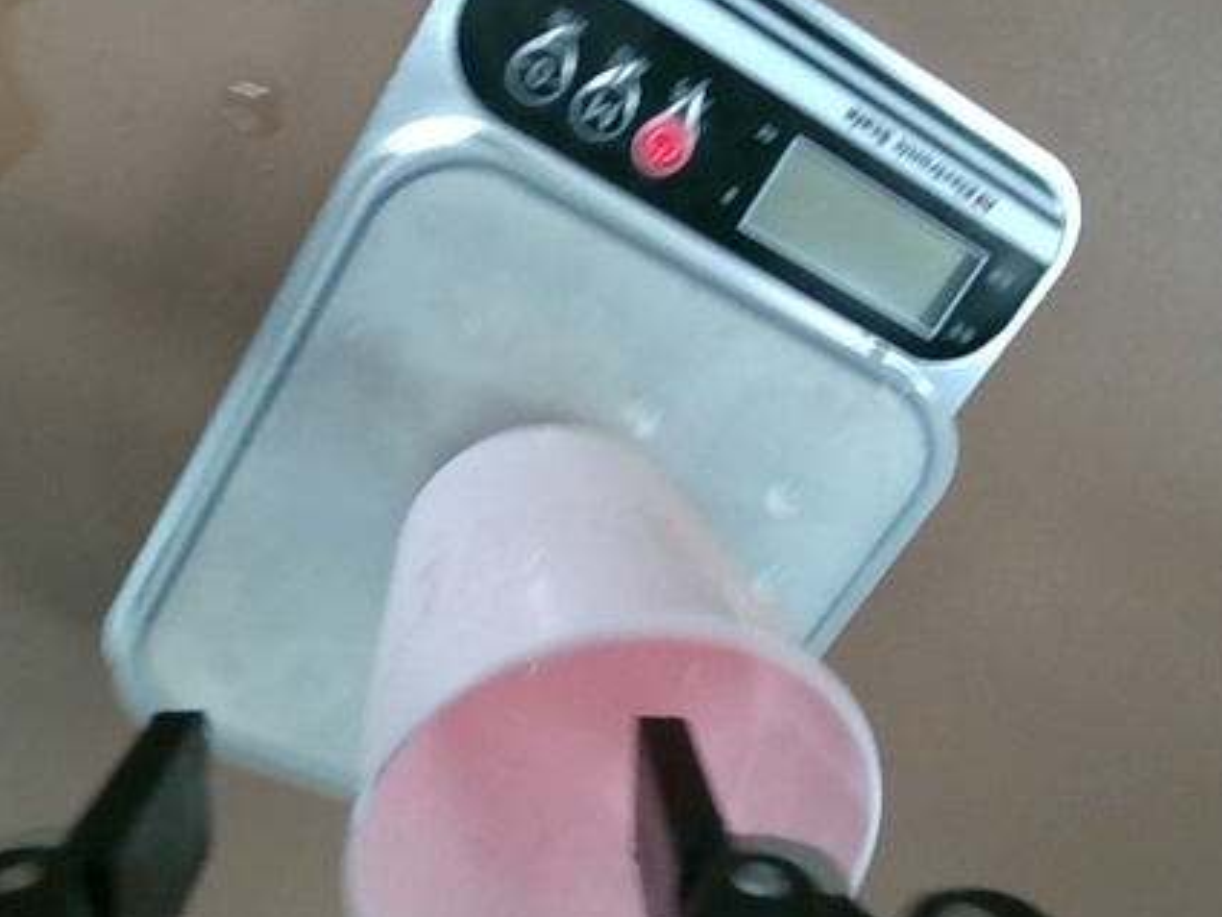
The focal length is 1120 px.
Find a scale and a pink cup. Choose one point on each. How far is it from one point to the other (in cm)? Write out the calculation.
Scale: at (649, 203), depth ≈ 22.5 cm
Pink cup: at (569, 607), depth ≈ 16.1 cm
Gap across the image ≈ 6.9 cm
Depth gap = 22.5 − 16.1 = 6.4 cm
Straight-line distance = √(gap across the image² + depth gap²) = √(6.9² + 6.4²) = 9.4 cm
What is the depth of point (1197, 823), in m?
0.347
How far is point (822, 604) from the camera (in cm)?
25.6
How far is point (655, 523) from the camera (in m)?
0.197
